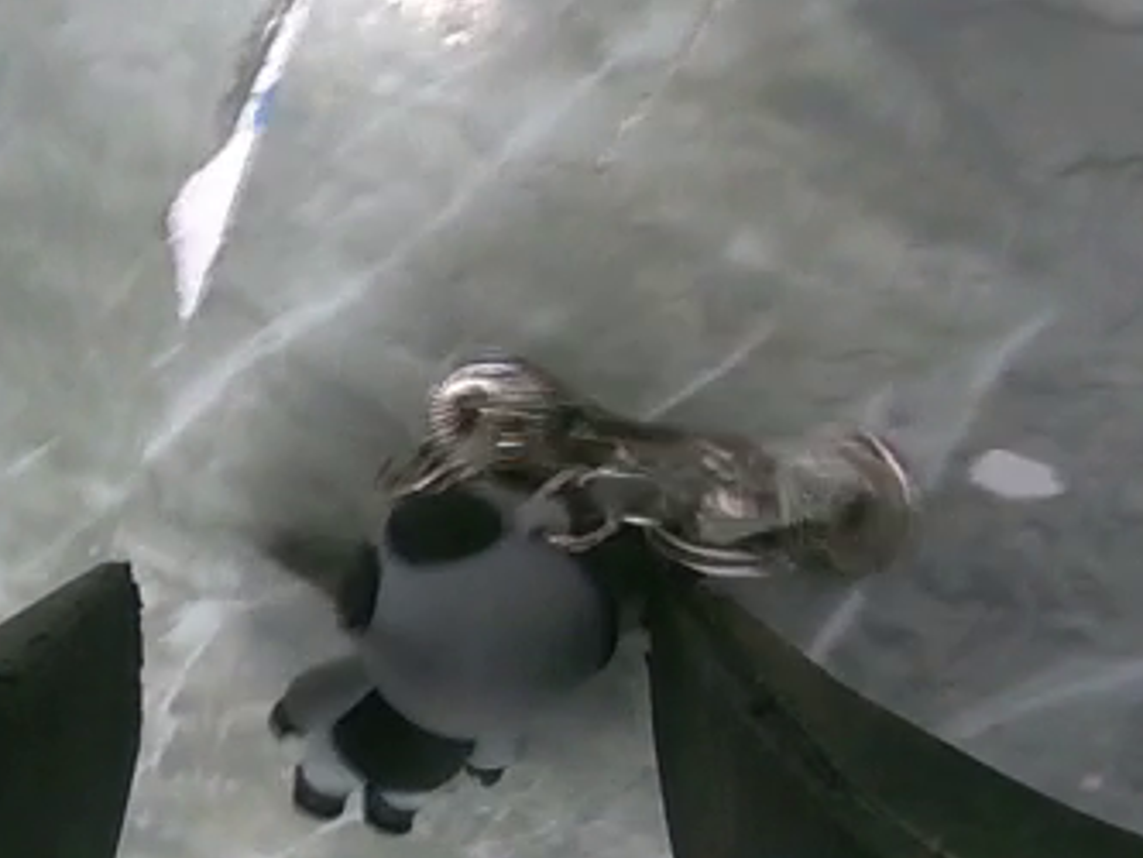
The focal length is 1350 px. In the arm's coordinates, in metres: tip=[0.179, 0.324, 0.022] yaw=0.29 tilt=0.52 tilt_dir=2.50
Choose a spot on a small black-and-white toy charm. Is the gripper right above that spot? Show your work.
Small black-and-white toy charm: pixel (471, 622)
Where the gripper would land: (395, 596)
Error right in the picture ≈ 0.012 m
Error up in the picture ≈ 0.004 m
Picture right, in the arm's axes = (cos(yaw), sin(yaw)) = (cos(0.29), sin(0.29)) = (0.958, 0.286)
Picture up, in the arm's axes = (-sin(yaw), cos(yaw)) = (-0.286, 0.958)
Move = error right × picture right + error up × picture up = 0.012 × (0.958, 0.286) + 0.004 × (-0.286, 0.958) = (0.010, 0.007) m
Goal = tip + move = (0.179, 0.324) + (0.010, 0.007) = (0.189, 0.331) m
Length of the move = √(0.010² + 0.007²) = 0.012 m
Lined up (within 0.02 m)? 0.012 < 0.02, so yes
